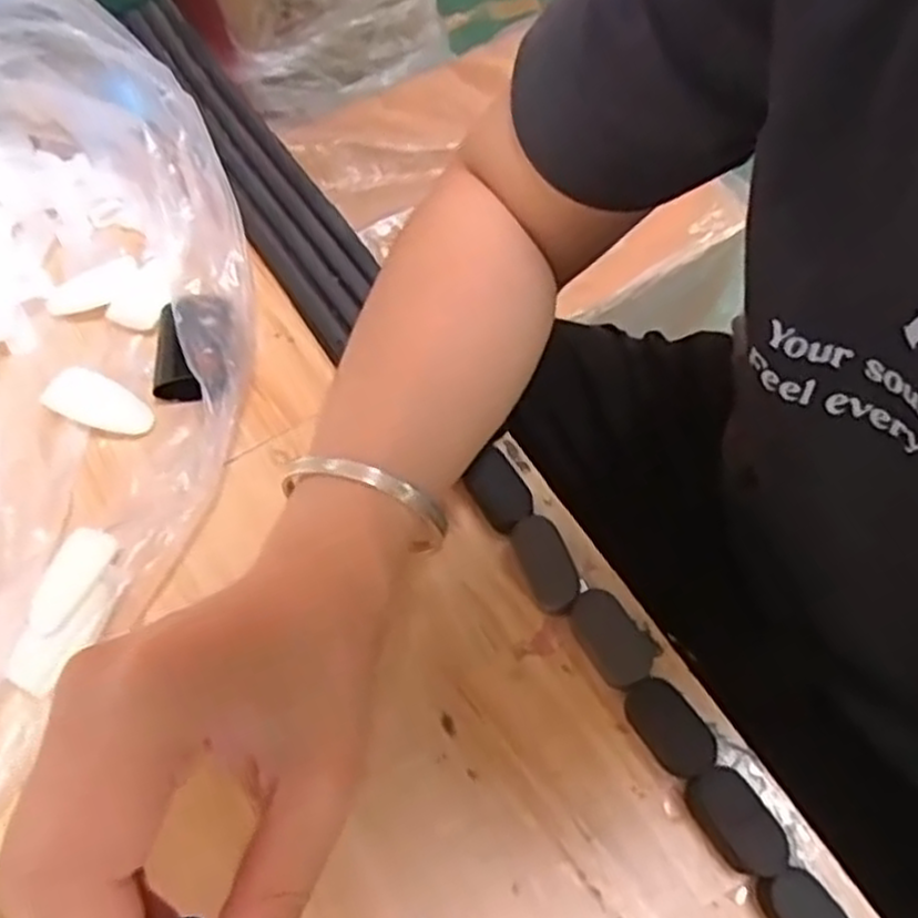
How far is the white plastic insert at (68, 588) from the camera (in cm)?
32.3
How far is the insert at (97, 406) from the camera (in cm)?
36.2
